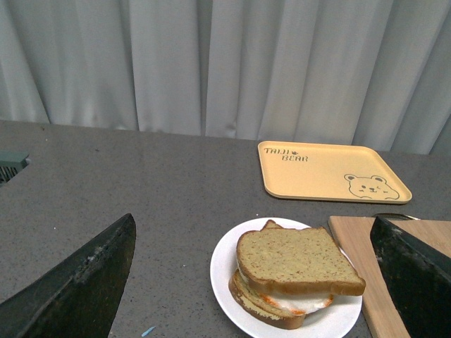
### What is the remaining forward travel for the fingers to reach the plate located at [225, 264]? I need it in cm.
about 19.4 cm

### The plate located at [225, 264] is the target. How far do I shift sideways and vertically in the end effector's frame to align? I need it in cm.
left by 0.8 cm, down by 23.2 cm

